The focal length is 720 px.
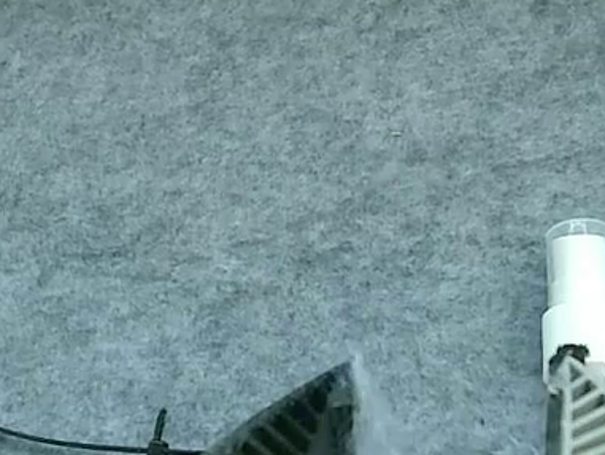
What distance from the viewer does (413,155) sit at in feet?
0.71

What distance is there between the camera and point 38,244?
9.43 inches

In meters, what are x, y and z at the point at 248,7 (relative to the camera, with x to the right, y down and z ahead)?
(-0.018, -0.076, 0.260)

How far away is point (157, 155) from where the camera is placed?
0.795ft

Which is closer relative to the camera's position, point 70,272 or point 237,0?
point 70,272

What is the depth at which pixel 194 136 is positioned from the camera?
24.2 centimetres

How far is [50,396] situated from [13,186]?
0.250ft

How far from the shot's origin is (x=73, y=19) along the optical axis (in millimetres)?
279

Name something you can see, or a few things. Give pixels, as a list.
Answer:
- thin black cable tie [75, 441]

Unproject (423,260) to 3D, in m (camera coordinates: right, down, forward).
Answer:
(0.034, 0.009, 0.202)

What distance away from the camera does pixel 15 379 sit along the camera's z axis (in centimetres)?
22.0

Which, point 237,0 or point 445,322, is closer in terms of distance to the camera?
point 445,322

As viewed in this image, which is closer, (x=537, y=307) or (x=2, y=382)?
(x=537, y=307)

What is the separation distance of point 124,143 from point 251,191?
50mm

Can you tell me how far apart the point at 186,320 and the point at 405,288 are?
6.5 cm

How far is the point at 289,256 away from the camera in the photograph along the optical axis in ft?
0.70

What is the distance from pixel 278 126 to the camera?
9.24 inches

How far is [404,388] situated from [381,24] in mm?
122
